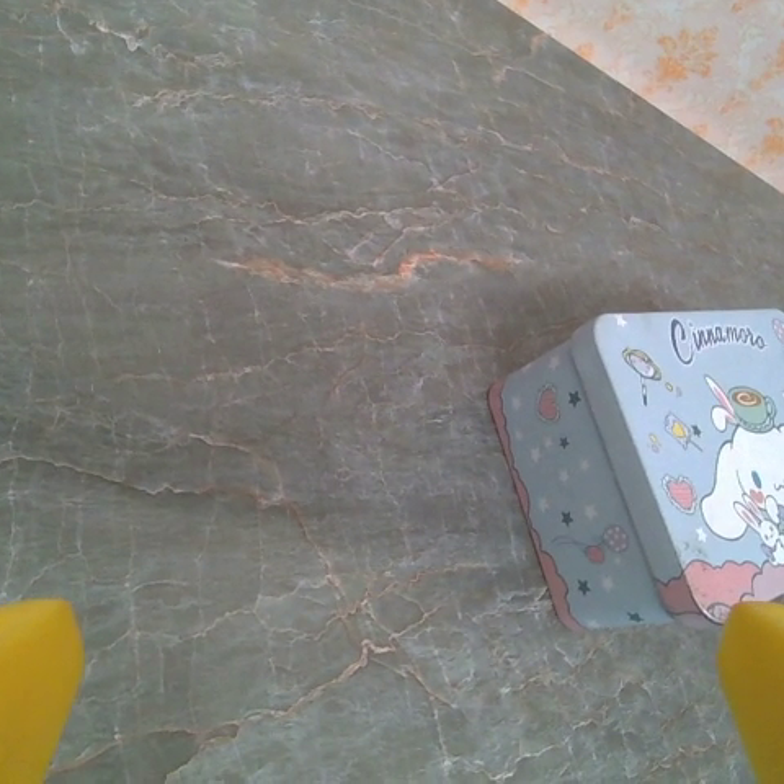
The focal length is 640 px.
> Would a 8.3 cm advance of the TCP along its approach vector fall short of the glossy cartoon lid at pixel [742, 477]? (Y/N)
Y
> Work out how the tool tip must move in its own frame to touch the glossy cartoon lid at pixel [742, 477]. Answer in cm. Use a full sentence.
The hand-frame displacement from the fingertips to the glossy cartoon lid at pixel [742, 477] is 14.9 cm to the right, 8.2 cm down and 16.7 cm forward.
